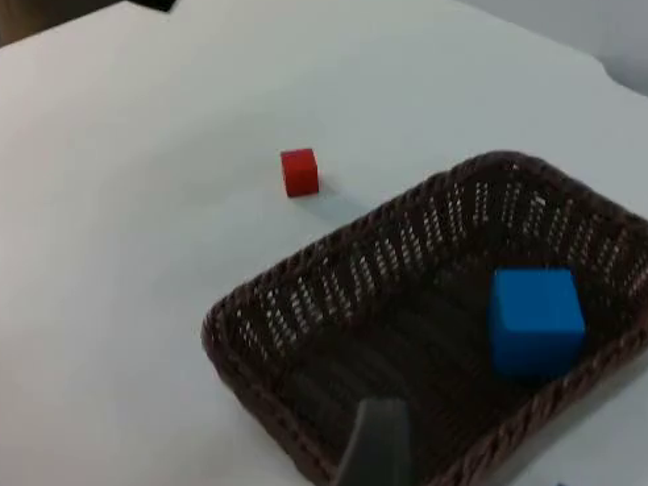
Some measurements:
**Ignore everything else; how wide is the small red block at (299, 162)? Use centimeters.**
It measures about 2.9 centimeters.

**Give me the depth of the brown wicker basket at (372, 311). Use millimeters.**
It's 576 millimeters away.

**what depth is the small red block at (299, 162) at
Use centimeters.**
The camera is 68.4 centimeters from the small red block at (299, 162).

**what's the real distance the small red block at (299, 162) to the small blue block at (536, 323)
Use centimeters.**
27.0 centimeters

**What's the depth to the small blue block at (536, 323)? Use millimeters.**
Close to 496 millimeters.

